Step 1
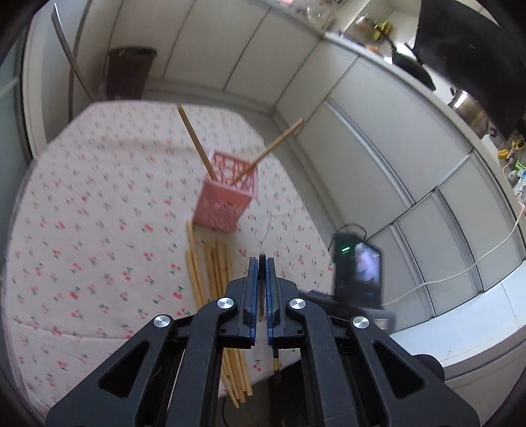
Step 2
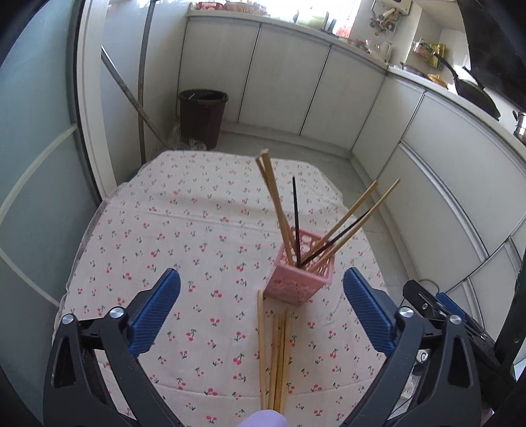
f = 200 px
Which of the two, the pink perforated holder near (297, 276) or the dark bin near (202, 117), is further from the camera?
dark bin
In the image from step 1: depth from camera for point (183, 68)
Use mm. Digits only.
891
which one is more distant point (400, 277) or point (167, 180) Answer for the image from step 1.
point (400, 277)
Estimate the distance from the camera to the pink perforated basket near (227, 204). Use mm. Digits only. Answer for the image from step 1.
276
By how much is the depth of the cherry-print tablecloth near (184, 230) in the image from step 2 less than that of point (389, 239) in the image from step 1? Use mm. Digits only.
329
